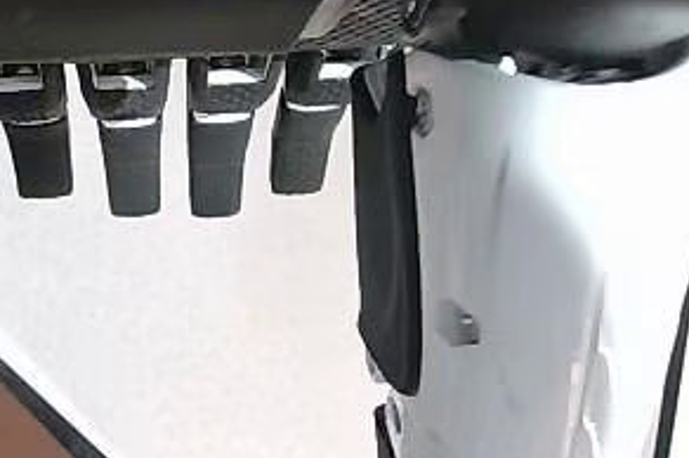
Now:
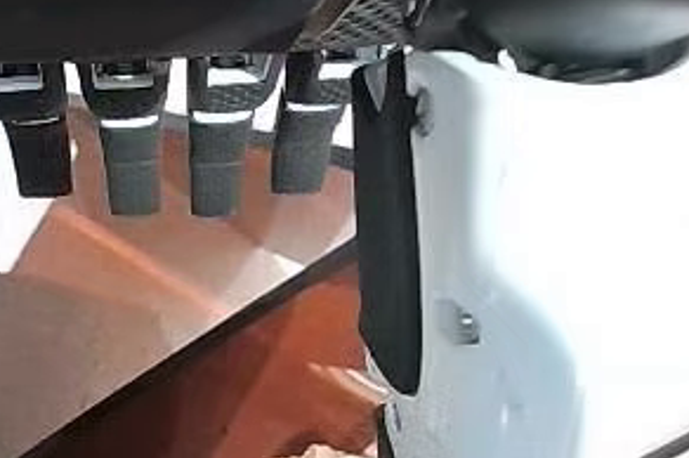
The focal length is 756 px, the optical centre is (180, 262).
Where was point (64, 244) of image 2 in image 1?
out of view
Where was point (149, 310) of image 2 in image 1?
out of view
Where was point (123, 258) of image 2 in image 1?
out of view
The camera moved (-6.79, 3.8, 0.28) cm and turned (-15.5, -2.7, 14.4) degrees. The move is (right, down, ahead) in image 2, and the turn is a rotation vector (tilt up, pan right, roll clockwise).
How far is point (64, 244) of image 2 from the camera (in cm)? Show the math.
In image 1: out of view, so can't triangulate
Depth by eye ≈ 50.9 cm
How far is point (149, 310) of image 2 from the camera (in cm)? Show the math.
In image 1: out of view, so can't triangulate
Depth by eye ≈ 55.6 cm
